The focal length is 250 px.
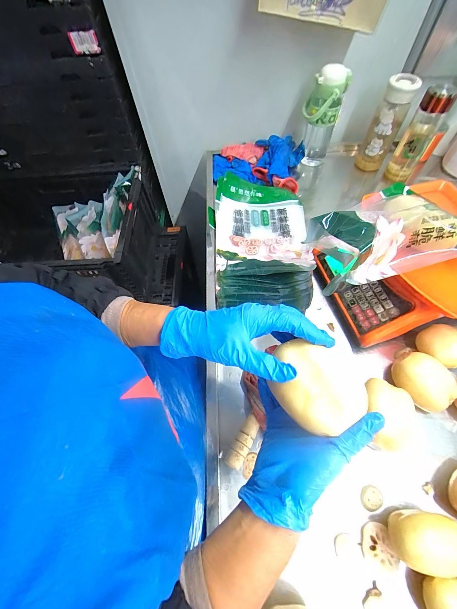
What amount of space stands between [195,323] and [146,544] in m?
0.17

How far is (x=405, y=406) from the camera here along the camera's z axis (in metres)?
0.37

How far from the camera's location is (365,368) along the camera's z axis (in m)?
0.46

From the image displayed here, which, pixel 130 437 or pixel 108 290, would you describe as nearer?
pixel 130 437

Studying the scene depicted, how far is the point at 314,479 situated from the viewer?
0.21 m

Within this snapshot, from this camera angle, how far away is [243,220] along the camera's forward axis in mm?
612

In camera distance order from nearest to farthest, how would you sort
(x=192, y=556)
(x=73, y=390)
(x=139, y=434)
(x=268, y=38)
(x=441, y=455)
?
(x=73, y=390)
(x=139, y=434)
(x=192, y=556)
(x=441, y=455)
(x=268, y=38)

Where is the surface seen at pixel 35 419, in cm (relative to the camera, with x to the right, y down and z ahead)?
(-11.0, 6.6, 14.1)

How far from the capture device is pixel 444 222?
351 millimetres

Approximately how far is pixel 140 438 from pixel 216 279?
369mm

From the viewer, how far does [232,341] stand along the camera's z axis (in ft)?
0.79

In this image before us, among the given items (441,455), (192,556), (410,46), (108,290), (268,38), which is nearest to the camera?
(192,556)

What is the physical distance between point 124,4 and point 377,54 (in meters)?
0.63

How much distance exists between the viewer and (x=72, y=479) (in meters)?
0.15

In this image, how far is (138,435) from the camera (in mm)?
193

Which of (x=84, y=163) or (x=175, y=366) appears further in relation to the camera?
(x=84, y=163)

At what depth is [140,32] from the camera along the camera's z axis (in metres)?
0.63

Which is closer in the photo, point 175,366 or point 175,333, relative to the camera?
point 175,333

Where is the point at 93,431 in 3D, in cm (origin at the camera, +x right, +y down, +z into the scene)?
(-9.5, 8.9, 17.4)

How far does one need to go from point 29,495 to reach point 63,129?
0.93 meters

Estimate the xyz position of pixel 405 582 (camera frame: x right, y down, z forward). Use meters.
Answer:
(0.224, 0.352, 0.313)

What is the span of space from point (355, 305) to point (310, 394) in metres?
0.30

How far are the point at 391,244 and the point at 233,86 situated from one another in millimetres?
732
